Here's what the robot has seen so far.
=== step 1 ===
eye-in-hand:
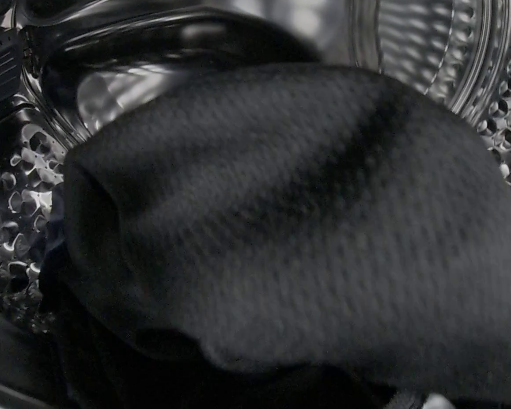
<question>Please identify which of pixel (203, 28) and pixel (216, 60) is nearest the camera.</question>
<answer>pixel (203, 28)</answer>
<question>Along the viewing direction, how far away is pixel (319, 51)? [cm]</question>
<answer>approx. 14.9 cm</answer>
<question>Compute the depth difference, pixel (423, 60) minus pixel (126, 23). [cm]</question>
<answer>approx. 3.5 cm</answer>
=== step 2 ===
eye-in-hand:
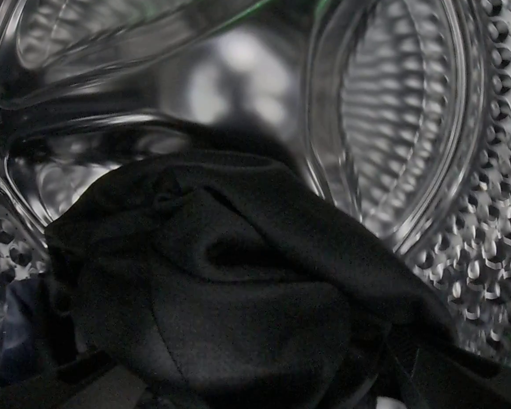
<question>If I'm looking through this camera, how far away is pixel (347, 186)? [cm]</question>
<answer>approx. 18.8 cm</answer>
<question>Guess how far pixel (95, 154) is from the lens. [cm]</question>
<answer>approx. 15.9 cm</answer>
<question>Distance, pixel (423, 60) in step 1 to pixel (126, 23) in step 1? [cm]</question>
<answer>approx. 25.7 cm</answer>
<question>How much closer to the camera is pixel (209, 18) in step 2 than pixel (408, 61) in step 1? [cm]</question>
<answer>4.8 cm</answer>
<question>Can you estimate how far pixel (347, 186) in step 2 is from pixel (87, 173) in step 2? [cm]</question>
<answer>approx. 22.1 cm</answer>
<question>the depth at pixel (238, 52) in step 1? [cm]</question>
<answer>approx. 14.8 cm</answer>
